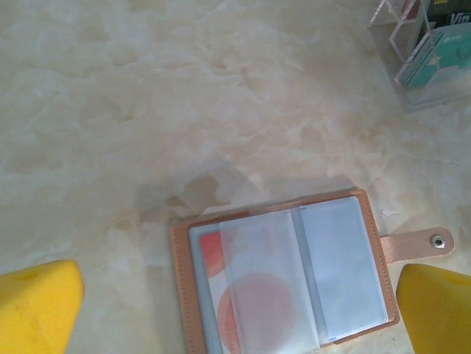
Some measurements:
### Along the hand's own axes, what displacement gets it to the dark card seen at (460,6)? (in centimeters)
The TCP reaches the dark card seen at (460,6) after a tool-frame translation of 19.0cm to the right, 7.4cm up and 23.4cm forward.

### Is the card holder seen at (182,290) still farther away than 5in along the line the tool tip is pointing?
nope

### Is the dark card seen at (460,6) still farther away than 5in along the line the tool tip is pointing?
yep

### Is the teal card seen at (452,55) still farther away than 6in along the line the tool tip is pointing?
yep

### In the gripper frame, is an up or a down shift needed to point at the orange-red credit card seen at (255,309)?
In the gripper's own frame, pointing straight at the orange-red credit card seen at (255,309) requires the gripper to move down.

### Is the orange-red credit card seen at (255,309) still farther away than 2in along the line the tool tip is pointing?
yep

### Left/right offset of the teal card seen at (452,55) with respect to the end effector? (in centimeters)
Roughly 18.8cm to the right for the teal card seen at (452,55).

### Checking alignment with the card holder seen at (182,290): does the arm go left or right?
My answer: left.

